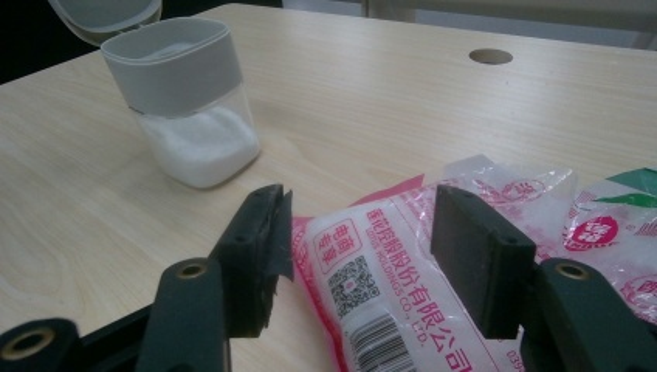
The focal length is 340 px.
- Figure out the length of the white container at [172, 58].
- It comes to about 12.5 cm.
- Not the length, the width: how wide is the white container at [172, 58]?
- Roughly 7.5 cm.
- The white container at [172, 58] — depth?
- It's roughly 19.6 cm from the lens.
